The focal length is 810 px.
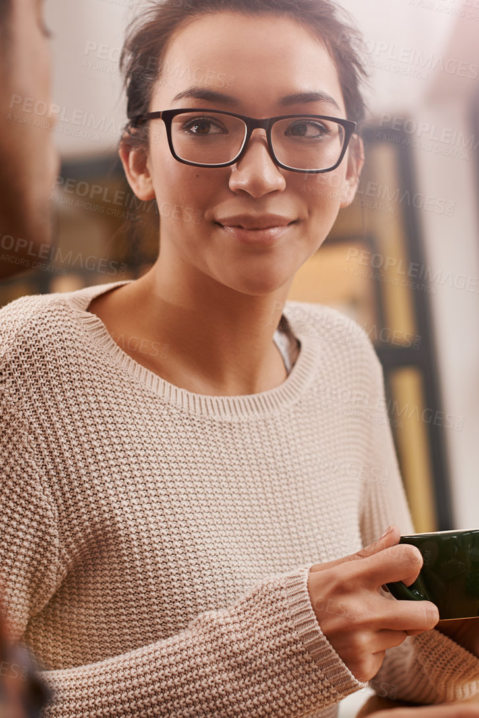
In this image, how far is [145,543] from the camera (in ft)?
2.26

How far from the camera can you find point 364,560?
1.88ft

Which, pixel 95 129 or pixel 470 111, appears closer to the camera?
pixel 95 129

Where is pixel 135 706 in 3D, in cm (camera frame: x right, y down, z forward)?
(-8, 26, 60)

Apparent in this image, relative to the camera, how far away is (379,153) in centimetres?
360

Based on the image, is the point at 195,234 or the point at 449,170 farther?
the point at 449,170

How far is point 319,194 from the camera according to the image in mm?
761

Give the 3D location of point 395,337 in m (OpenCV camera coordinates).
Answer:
(0.68, -0.09, 3.63)

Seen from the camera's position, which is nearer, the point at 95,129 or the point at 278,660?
the point at 278,660

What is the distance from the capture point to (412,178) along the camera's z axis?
3.56 metres

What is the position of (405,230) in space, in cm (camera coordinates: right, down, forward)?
(74, -57, 371)

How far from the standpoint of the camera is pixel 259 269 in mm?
741

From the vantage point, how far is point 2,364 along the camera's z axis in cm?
68

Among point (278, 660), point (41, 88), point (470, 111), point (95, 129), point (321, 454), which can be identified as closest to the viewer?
point (41, 88)

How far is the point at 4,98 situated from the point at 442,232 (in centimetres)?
329

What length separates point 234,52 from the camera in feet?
2.33

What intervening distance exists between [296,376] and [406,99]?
8.35 feet

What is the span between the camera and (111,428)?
0.71 meters

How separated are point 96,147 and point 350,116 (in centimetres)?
117

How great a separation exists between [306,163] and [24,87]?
0.36 m

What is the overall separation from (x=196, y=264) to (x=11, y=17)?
0.37 metres

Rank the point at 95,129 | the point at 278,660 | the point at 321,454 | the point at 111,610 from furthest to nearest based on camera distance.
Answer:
the point at 95,129, the point at 321,454, the point at 111,610, the point at 278,660

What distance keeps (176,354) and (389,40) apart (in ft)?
7.09
